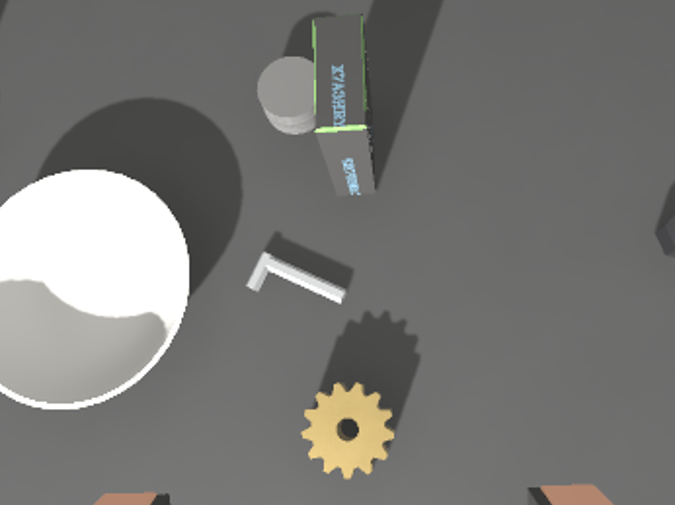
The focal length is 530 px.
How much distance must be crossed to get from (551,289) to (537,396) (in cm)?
6.3

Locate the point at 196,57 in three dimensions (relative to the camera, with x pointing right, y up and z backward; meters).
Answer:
(-0.098, 0.135, -0.378)

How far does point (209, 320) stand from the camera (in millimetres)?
329

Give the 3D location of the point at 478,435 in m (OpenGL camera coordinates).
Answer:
(0.080, -0.104, -0.293)

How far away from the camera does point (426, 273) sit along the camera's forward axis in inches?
12.59

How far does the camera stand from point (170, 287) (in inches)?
12.80

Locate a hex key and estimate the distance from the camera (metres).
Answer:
[293, 275], 0.321 metres

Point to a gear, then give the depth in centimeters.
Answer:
[342, 447], 27.9 centimeters

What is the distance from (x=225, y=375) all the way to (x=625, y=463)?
0.763ft

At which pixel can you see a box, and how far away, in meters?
(344, 104), 0.256 meters

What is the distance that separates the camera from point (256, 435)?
30.7 centimetres

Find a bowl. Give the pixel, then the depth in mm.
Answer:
(73, 289), 340 mm

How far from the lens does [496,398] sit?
297 mm

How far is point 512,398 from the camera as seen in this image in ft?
0.97

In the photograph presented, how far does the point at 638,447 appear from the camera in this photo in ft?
0.92

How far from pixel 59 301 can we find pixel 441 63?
0.957 ft

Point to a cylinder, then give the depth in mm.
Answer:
[289,94], 336 mm

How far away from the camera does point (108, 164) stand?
1.197 ft
